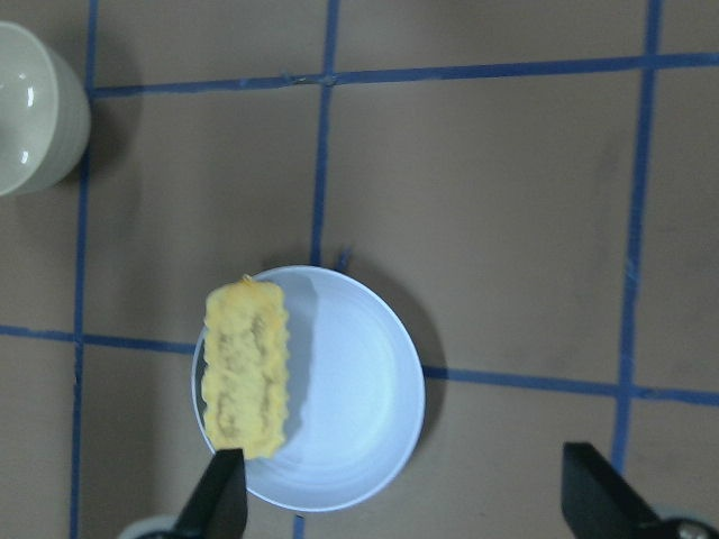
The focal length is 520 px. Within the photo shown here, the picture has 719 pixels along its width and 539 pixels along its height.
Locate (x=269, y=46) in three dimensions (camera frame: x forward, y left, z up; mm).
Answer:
(450, 84, 190)

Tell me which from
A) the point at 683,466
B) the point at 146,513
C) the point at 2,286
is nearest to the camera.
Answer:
the point at 683,466

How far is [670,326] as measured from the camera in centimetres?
37.1

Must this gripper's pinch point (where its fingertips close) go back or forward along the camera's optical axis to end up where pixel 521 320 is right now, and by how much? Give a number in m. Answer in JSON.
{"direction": "forward", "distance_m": 0.239}

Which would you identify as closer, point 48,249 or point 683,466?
point 683,466

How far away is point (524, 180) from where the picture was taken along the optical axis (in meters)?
0.395

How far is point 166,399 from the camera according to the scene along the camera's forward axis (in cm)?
48.5

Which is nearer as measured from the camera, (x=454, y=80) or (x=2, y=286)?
(x=454, y=80)

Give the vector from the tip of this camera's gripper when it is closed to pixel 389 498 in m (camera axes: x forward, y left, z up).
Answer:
(0.272, -0.008, -0.133)

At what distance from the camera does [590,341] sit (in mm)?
385

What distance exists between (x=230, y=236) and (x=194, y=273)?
0.050m

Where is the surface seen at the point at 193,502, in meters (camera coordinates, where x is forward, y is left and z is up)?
(0.116, 0.039, -0.053)

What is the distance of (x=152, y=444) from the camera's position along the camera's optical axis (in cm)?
49.1

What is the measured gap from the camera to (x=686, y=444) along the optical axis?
37.0 cm

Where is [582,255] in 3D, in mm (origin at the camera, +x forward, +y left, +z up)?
(385, -160, 8)

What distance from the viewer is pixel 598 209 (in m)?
0.382

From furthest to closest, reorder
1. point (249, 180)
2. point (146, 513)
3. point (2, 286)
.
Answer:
point (2, 286) > point (146, 513) > point (249, 180)

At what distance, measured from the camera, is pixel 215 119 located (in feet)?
1.528

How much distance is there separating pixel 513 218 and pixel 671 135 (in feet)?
0.399

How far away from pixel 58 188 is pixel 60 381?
7.60 inches

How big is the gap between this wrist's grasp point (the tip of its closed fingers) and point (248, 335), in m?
0.262

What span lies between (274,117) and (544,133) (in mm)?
223

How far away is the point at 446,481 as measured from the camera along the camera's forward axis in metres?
0.417

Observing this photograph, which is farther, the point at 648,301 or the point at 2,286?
the point at 2,286

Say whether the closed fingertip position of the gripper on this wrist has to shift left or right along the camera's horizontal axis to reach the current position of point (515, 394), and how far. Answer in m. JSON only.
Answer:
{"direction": "right", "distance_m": 0.104}

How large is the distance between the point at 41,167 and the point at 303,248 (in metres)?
0.233

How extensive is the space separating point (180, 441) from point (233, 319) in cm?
16.4
